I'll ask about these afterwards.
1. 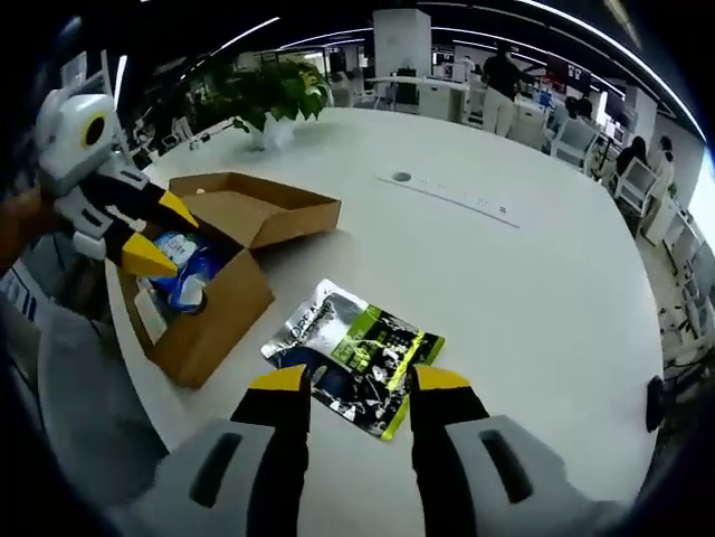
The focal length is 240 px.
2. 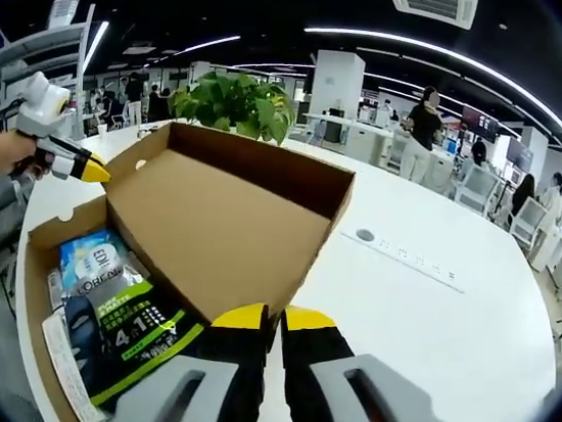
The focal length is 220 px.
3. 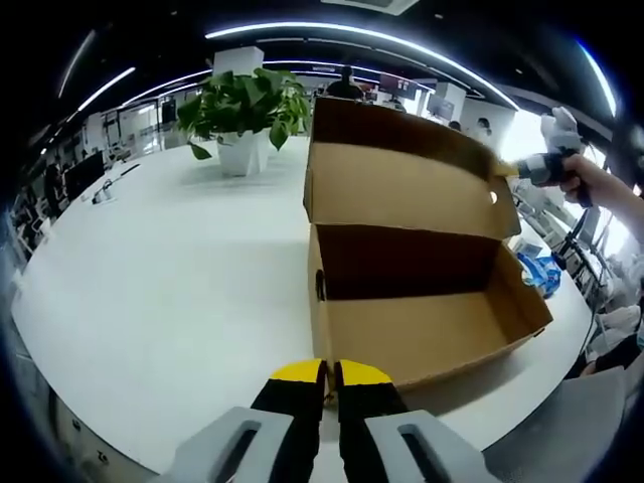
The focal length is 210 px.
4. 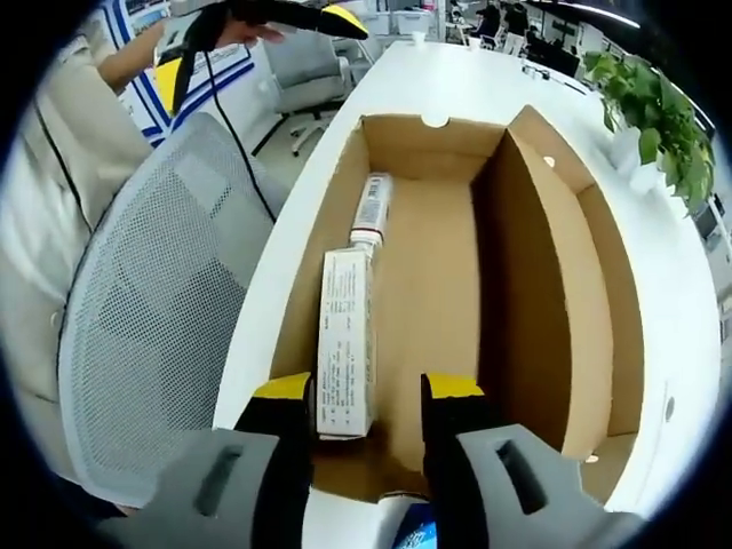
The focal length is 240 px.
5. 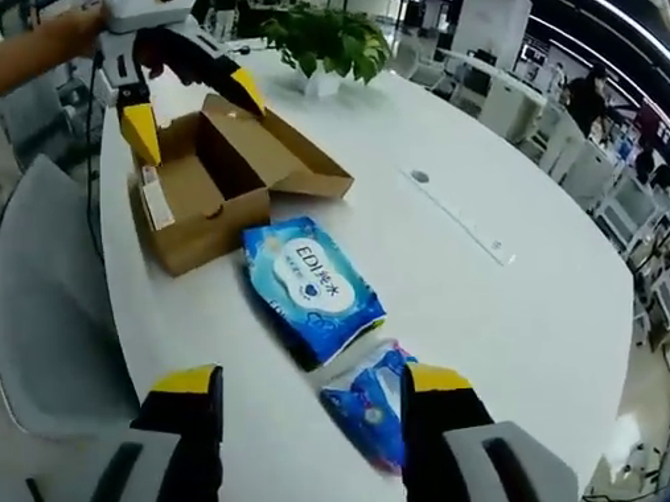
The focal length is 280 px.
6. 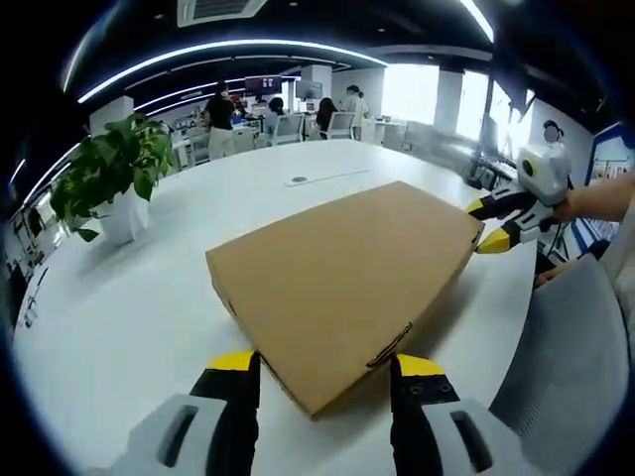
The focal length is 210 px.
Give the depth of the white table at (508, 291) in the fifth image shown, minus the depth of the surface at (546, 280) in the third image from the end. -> 28.0 centimeters
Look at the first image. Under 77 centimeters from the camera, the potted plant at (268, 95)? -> Yes
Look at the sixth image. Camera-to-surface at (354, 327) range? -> 11.2 centimeters
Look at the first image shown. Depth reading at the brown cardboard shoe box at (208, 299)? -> 18.7 centimeters
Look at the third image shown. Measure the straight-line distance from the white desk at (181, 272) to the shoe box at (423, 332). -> 33.2 centimeters
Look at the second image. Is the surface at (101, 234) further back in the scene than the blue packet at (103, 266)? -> Yes
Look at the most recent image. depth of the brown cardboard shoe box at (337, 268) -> 14.6 centimeters
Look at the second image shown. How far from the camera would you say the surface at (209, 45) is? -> 435.7 centimeters
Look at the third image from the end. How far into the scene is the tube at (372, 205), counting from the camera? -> 22.3 centimeters
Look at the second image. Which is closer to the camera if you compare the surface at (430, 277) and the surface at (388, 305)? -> The surface at (388, 305)
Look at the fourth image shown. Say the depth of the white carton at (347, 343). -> 13.3 centimeters
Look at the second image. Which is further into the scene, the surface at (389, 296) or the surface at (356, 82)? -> The surface at (356, 82)
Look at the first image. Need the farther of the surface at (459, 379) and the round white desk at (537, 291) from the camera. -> The round white desk at (537, 291)
